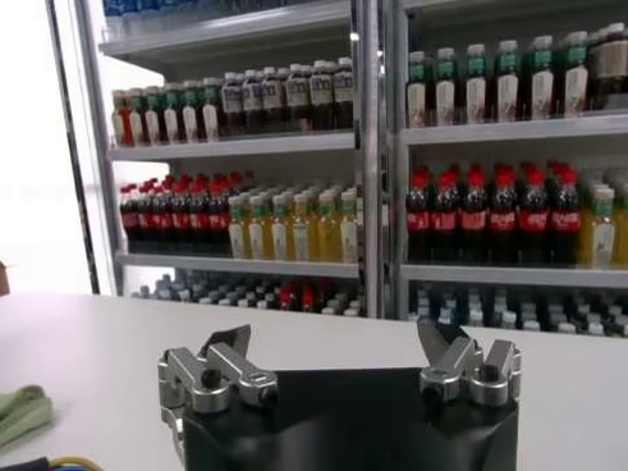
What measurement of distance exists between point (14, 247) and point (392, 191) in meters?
2.484

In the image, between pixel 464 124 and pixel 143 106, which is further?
pixel 143 106

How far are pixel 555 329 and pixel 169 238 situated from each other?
1.166m

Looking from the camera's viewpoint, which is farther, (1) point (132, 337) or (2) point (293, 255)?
(2) point (293, 255)

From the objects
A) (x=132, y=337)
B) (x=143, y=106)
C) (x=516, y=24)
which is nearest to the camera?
(x=132, y=337)

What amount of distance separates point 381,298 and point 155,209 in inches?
31.37

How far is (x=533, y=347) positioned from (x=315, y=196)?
820 millimetres

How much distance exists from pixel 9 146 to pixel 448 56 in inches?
96.34

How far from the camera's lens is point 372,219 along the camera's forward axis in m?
1.020

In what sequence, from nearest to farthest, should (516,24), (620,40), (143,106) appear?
(620,40)
(516,24)
(143,106)

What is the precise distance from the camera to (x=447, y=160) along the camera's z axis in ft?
4.310

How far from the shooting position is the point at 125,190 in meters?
1.428

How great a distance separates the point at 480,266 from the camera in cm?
104.6

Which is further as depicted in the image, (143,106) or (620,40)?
(143,106)

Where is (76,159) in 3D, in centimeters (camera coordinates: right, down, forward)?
(-75.0, -24.0, 133.5)

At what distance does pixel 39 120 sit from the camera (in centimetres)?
227.1

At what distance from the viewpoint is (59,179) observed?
232.1 centimetres

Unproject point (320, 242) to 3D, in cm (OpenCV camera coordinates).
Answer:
(1.9, 2.0, 121.0)

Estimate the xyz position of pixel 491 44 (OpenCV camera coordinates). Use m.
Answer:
(0.526, -0.565, 1.219)

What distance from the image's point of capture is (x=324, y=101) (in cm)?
116.6

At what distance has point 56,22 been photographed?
4.151 ft

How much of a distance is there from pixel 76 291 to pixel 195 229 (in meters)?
1.551

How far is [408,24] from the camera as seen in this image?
3.646 ft
